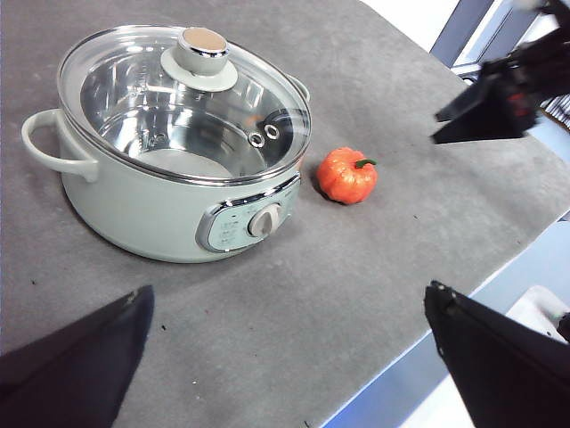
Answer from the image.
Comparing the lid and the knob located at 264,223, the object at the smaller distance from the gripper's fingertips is the knob.
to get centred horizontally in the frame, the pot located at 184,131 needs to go right.
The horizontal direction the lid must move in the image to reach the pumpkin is right.
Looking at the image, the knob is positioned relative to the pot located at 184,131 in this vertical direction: down.
